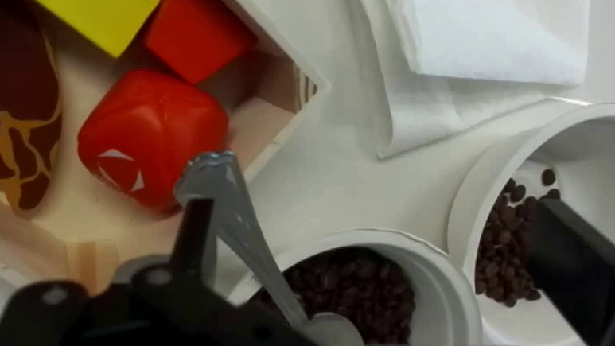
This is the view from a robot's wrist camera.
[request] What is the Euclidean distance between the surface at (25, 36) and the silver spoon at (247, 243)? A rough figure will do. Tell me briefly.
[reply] The distance from the surface at (25, 36) to the silver spoon at (247, 243) is 5in.
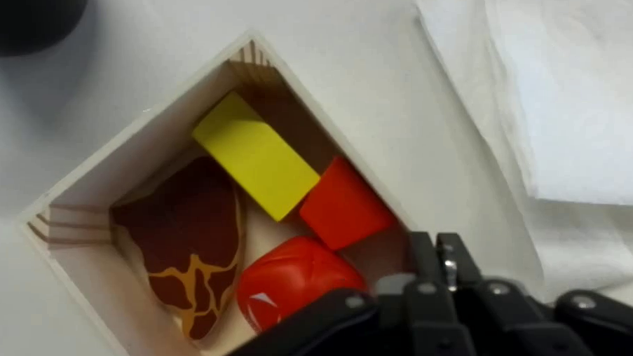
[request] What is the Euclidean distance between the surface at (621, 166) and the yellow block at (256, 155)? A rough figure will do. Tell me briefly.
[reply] The distance from the surface at (621, 166) to the yellow block at (256, 155) is 6in.
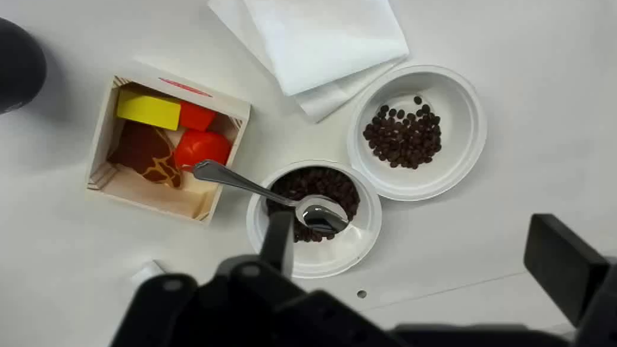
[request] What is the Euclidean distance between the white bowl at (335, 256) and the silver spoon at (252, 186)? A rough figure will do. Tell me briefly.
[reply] The distance from the white bowl at (335, 256) to the silver spoon at (252, 186) is 6in.
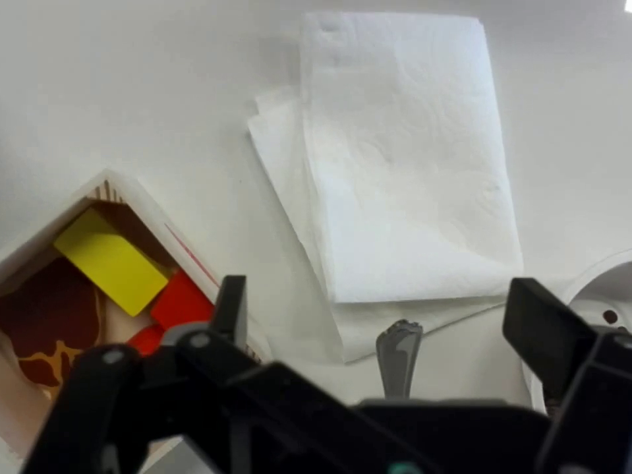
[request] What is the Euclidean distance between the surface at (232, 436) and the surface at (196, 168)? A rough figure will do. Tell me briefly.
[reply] The distance from the surface at (232, 436) to the surface at (196, 168) is 9in.
